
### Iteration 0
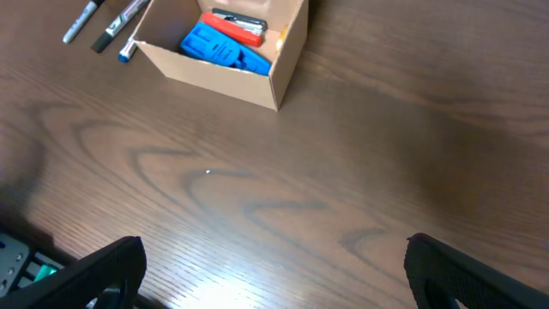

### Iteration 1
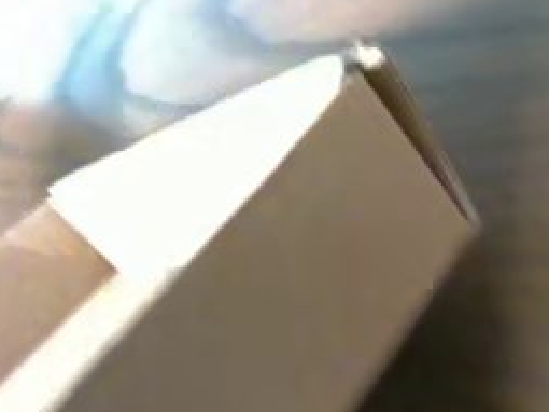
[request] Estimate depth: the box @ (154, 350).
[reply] ~95 mm.
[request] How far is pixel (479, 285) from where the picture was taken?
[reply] ~146 mm.
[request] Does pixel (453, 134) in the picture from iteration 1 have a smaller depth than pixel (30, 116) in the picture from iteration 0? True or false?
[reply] True.
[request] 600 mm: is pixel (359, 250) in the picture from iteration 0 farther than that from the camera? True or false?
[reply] False.
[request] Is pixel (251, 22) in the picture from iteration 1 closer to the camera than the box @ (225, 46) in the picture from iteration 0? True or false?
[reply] True.
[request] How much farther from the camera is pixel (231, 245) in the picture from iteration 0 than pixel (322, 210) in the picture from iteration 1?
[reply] 263 mm.
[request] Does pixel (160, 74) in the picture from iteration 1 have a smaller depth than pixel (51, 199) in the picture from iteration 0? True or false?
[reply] True.
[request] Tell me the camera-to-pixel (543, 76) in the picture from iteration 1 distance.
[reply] ~139 mm.
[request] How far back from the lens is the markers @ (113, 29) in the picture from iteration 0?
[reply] ~464 mm.
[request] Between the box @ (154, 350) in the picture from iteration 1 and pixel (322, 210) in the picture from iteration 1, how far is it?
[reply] ~32 mm.
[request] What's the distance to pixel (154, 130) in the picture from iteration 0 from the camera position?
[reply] ~425 mm.
